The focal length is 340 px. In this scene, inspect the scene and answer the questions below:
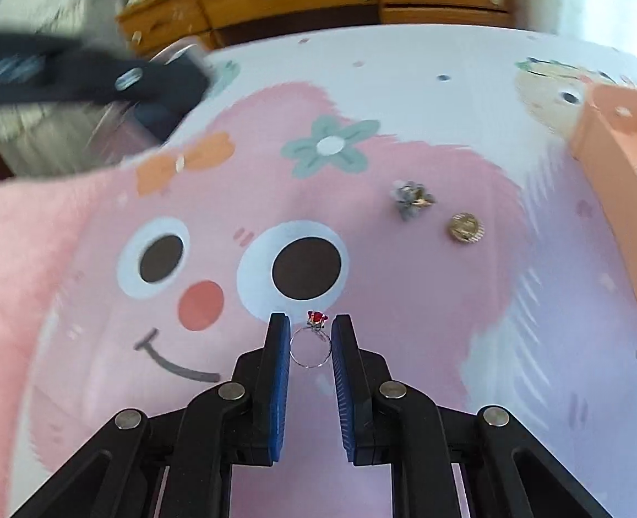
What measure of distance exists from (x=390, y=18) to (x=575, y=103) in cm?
67.5

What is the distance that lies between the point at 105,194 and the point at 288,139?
16.7cm

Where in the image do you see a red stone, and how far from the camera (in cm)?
[311, 343], 15.5 cm

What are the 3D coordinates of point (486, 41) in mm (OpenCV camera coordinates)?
(185, -229, 276)

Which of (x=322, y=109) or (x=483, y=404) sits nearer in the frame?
(x=483, y=404)

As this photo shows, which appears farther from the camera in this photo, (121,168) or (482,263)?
(121,168)

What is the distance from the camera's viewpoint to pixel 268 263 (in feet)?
0.599

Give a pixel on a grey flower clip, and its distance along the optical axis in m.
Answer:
[412, 199], 0.187 m

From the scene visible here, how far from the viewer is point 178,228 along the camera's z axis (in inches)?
8.25

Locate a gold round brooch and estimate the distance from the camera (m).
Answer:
(464, 227), 0.170 m

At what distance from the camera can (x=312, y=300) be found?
6.57 inches

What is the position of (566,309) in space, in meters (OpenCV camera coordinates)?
(0.125, 0.027, 0.136)

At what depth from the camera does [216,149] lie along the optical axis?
0.246 m

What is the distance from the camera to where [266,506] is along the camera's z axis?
11.9 centimetres

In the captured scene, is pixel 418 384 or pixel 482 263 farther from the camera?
pixel 482 263

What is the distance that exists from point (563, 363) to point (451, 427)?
0.103 metres

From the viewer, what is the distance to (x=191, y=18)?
2.493 ft

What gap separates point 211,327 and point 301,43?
32.0 centimetres

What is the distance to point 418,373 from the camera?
0.456ft

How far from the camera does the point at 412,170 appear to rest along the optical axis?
198mm
